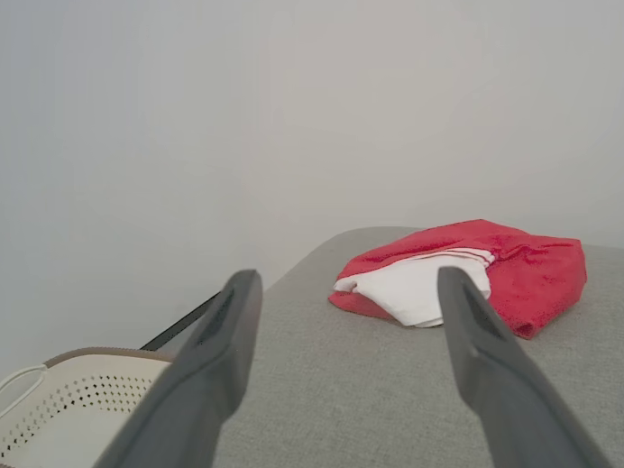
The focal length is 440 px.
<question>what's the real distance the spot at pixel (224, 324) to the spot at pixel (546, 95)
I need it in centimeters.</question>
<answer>71.6 centimeters</answer>
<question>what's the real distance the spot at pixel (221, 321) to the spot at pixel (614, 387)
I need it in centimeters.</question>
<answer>32.1 centimeters</answer>
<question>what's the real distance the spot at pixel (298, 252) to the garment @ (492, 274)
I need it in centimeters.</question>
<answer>63.2 centimeters</answer>
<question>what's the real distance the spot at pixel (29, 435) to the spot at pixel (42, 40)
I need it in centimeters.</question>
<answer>62.8 centimeters</answer>
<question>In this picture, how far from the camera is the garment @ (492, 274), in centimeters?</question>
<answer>38.5 centimeters</answer>
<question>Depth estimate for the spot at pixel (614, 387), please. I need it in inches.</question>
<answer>11.4 inches</answer>
